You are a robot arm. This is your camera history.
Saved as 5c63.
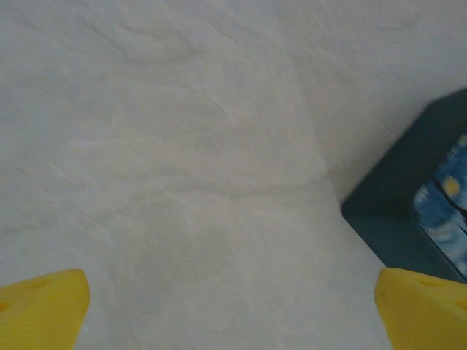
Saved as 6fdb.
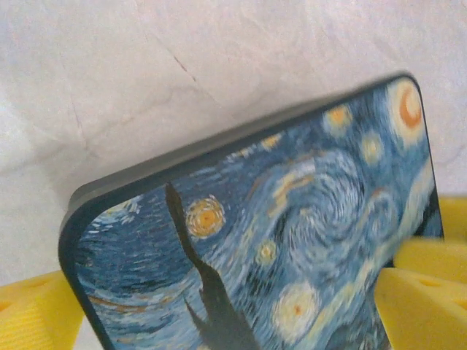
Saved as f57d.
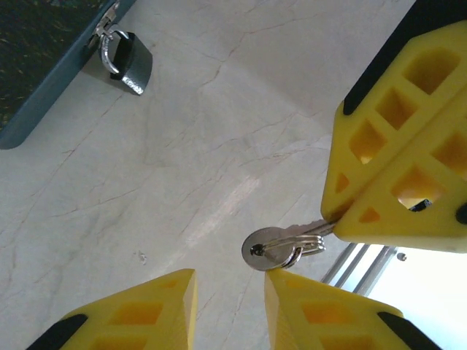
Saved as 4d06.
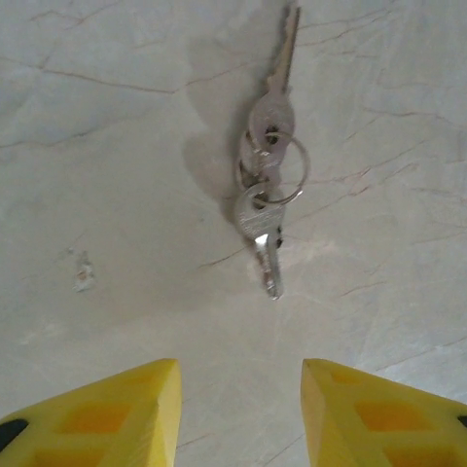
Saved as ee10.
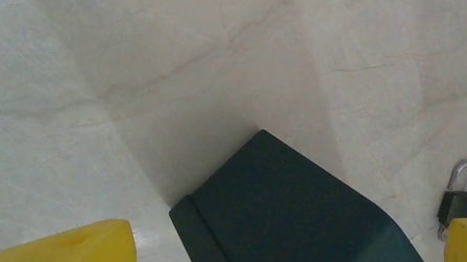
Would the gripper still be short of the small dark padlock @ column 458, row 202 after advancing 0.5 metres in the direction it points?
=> No
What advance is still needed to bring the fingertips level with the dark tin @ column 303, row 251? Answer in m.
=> 0.054
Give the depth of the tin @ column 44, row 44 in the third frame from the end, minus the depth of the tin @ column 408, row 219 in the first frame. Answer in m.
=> -0.064
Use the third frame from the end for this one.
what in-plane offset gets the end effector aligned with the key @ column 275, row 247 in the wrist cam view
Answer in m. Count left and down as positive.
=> -0.014, -0.013
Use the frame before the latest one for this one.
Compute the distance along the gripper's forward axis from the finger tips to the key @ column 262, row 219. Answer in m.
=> 0.037
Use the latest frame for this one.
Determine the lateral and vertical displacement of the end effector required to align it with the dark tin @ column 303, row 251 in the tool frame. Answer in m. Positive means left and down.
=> -0.006, 0.064
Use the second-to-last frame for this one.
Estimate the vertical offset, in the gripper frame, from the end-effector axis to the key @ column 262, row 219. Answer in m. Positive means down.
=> -0.026
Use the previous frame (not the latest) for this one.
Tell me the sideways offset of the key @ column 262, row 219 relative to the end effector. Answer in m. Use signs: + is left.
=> -0.006
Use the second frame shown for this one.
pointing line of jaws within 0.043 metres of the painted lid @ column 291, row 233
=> Yes
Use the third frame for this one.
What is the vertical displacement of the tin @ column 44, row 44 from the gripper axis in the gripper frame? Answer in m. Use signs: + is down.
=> -0.070
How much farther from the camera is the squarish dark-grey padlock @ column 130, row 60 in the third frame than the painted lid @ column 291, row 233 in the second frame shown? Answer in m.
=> 0.071
